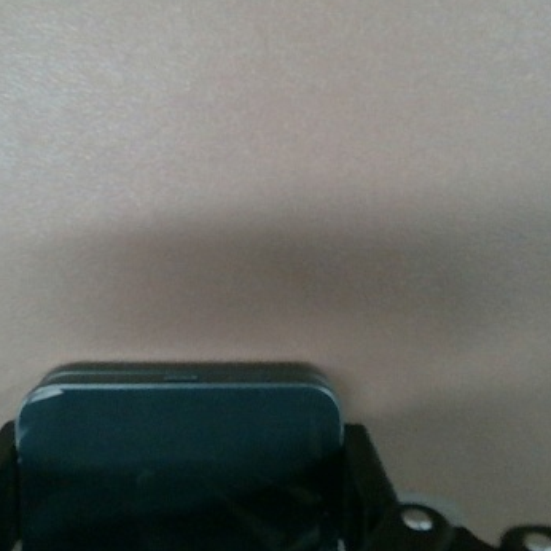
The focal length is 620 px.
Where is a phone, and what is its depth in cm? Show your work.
Position in the image: (182, 483)
Edge pixels: (21, 483), (338, 483)
Size in the image = 338 − 21 = 317 px
Real size ≈ 7.0 cm
Depth = focal length × real size / size in the image = 620 × 7.0 / 317 = 13.7 cm
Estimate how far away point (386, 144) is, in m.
0.151
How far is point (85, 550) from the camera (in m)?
0.135
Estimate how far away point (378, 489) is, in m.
0.121
